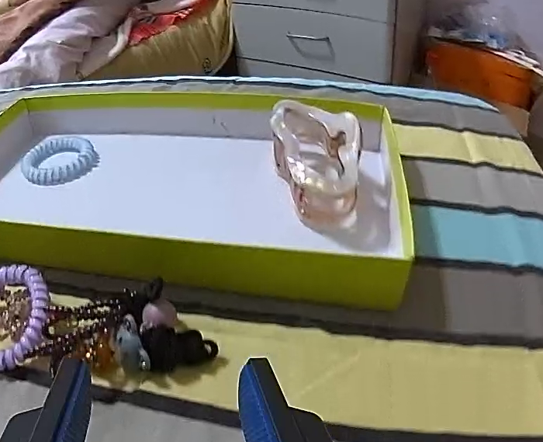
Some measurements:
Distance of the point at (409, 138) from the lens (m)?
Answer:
Around 0.346 metres
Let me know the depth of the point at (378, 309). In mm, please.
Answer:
Around 218 millimetres
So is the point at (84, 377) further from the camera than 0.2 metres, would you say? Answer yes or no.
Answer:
No
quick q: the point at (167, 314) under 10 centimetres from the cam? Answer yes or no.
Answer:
No
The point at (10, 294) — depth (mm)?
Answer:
Around 203 millimetres
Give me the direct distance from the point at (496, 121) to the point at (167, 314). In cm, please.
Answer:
Around 33.0 centimetres
